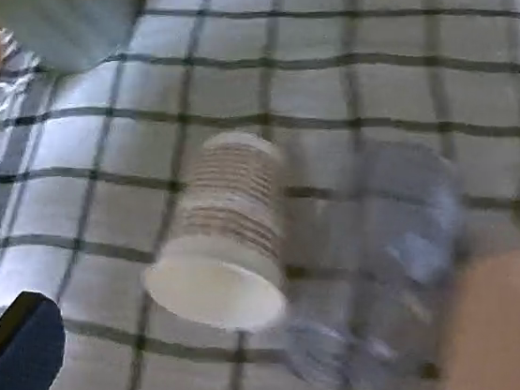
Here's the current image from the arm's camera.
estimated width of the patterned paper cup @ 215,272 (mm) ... 57
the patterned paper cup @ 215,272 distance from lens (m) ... 0.272
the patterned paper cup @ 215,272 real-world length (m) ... 0.109
